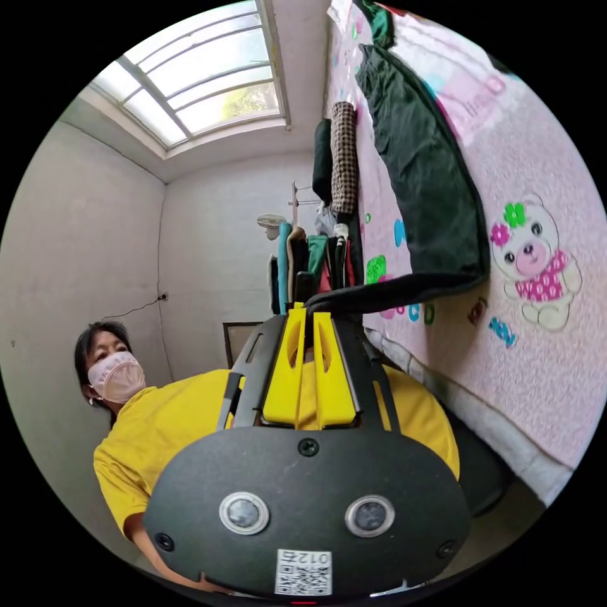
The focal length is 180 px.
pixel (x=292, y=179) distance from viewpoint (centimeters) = 203
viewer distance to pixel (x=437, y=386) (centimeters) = 25
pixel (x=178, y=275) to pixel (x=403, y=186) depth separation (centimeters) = 192
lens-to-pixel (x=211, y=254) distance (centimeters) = 218
